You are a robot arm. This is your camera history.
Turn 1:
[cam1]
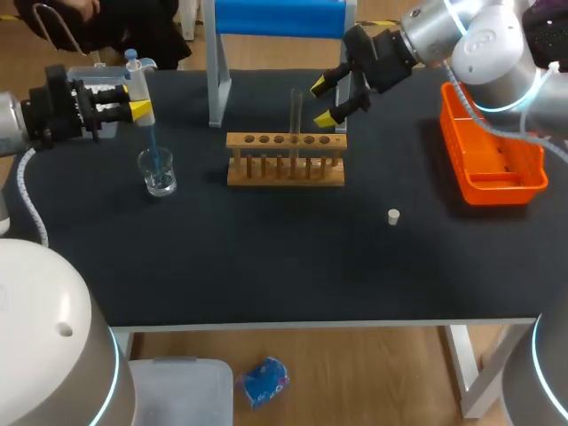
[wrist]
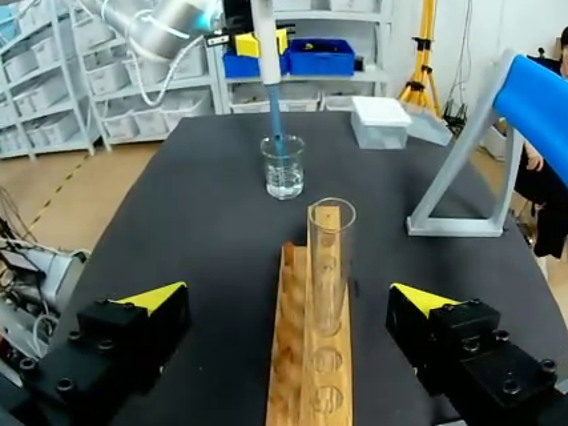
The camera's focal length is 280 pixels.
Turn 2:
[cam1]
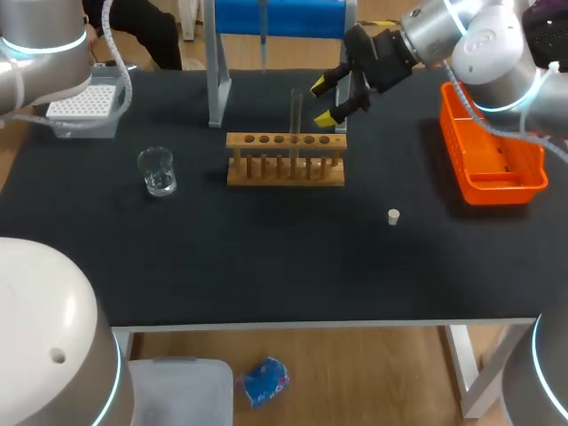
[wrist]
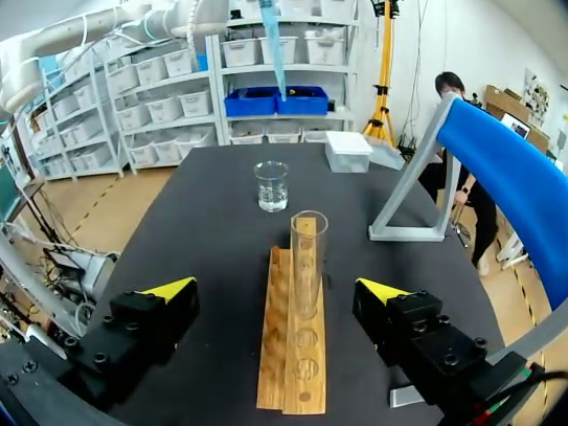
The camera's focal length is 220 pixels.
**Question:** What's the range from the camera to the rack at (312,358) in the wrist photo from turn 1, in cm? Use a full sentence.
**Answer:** The rack at (312,358) in the wrist photo from turn 1 appears at a camera distance of 18.4 cm.

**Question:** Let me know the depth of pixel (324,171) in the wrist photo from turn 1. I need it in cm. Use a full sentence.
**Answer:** The distance from the camera to pixel (324,171) in the wrist photo from turn 1 is 49.1 cm.

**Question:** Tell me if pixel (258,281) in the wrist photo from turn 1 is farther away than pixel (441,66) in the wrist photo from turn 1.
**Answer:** Nope.

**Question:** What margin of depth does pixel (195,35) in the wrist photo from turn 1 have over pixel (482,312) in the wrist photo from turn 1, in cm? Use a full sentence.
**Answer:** The depth offset of pixel (195,35) in the wrist photo from turn 1 relative to pixel (482,312) in the wrist photo from turn 1 is 38.5 cm.

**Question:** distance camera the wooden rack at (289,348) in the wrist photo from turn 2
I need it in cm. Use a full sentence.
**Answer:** The camera sees the wooden rack at (289,348) in the wrist photo from turn 2 at a depth of 17.2 cm.

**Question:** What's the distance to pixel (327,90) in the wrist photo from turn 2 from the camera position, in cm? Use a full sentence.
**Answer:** The z-distance from the camera to pixel (327,90) in the wrist photo from turn 2 is 201.5 cm.

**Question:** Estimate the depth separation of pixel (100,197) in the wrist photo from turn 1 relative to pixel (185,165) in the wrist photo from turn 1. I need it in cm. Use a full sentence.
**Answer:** Behind pixel (185,165) in the wrist photo from turn 1, at a greater camera distance, sits pixel (100,197) in the wrist photo from turn 1, by 117.0 cm.

